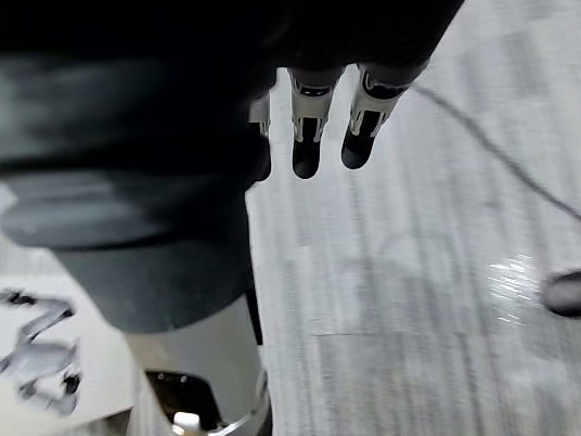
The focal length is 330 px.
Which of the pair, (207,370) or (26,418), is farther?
(26,418)

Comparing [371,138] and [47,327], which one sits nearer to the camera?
[371,138]

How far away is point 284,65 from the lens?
71 mm

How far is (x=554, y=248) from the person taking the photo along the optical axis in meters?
0.494

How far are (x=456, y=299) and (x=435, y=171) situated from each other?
220 millimetres

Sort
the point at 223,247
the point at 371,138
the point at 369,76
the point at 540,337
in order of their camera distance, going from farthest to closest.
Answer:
the point at 540,337
the point at 371,138
the point at 369,76
the point at 223,247

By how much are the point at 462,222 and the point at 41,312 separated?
99.6 cm

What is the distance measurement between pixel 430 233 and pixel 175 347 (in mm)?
565

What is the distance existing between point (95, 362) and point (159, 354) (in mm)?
1064

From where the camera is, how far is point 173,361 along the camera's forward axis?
0.067m

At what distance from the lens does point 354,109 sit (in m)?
0.148

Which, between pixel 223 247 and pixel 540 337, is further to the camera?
pixel 540 337

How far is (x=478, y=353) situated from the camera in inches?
20.37

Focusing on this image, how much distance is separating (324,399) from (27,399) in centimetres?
70.6

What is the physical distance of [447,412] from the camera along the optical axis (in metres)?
0.524

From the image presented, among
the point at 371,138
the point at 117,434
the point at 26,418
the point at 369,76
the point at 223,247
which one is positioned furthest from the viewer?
the point at 117,434

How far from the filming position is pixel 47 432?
772 millimetres

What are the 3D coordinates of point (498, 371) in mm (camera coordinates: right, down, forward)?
(320, 237, 504)

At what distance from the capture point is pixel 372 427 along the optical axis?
1.870 ft

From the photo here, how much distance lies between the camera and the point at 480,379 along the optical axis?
1.678 ft

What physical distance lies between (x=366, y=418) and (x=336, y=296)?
0.216 m

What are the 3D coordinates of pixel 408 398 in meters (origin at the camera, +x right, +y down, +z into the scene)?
(0.198, 0.305, 0.549)

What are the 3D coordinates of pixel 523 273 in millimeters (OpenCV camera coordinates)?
(359, 86, 508)
